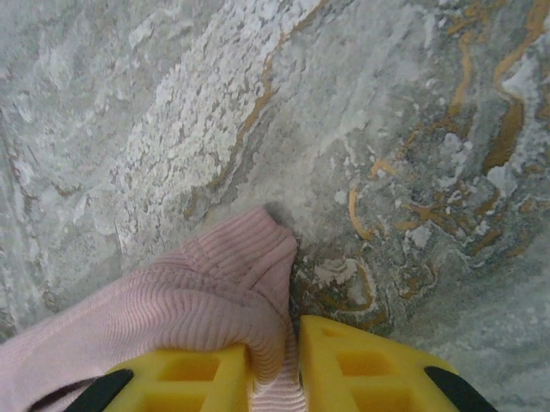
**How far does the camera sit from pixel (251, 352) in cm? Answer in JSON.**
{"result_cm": 8.0}

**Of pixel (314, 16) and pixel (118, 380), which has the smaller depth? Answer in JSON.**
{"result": "pixel (118, 380)"}

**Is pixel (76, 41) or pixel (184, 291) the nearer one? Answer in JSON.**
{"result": "pixel (184, 291)"}

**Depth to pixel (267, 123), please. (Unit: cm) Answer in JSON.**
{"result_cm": 9.1}

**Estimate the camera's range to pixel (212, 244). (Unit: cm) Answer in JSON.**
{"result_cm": 9.5}

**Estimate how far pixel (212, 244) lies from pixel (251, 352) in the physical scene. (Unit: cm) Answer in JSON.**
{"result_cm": 3.1}

